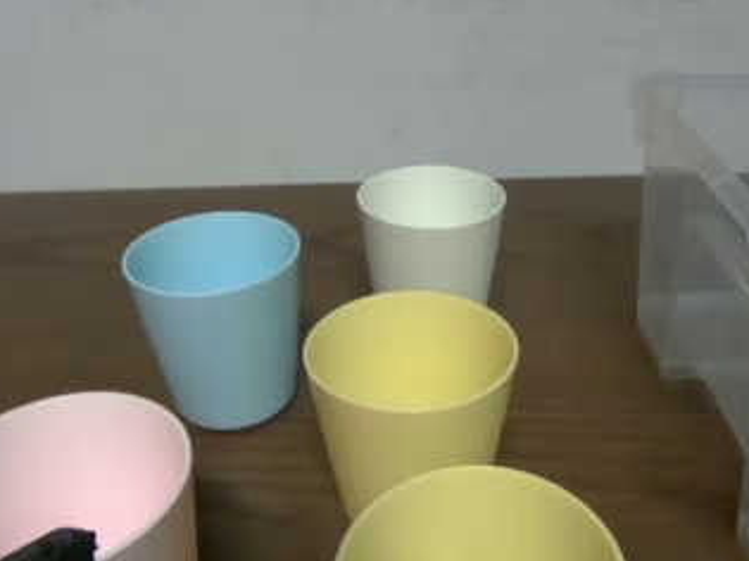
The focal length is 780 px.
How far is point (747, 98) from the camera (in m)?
0.387
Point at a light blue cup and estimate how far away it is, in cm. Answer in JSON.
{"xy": [208, 267], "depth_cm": 36.3}
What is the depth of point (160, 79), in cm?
54.6
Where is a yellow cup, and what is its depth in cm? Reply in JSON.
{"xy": [410, 353], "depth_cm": 31.8}
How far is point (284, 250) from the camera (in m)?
0.351
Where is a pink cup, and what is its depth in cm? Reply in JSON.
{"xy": [77, 464], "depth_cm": 25.9}
